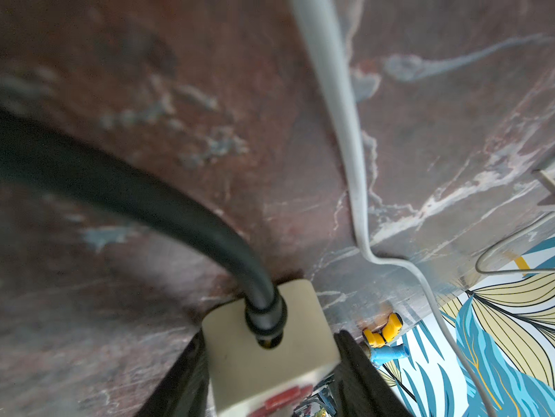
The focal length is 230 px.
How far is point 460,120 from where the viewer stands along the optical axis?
0.221ft

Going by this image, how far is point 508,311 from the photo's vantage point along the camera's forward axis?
53.6 centimetres

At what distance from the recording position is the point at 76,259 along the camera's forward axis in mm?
46

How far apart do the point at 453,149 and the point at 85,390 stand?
0.157m

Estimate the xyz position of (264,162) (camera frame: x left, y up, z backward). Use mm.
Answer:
(3, 9, -49)

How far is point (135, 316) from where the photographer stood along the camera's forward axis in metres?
0.068

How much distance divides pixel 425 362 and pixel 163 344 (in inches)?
32.38

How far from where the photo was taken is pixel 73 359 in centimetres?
7.1

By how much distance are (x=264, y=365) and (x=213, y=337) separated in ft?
0.064

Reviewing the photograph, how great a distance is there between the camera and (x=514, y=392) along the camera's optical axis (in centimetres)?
52.0

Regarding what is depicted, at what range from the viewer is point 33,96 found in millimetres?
27

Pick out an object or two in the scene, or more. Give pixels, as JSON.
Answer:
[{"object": "black cord", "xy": [118, 187]}]

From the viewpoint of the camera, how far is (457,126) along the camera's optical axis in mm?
69

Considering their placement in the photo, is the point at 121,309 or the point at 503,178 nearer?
the point at 121,309

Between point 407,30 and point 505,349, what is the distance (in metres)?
0.762

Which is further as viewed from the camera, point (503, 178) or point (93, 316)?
point (503, 178)

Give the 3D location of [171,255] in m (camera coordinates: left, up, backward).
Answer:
(0.026, -0.011, -0.056)

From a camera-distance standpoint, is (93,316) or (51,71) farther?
(93,316)
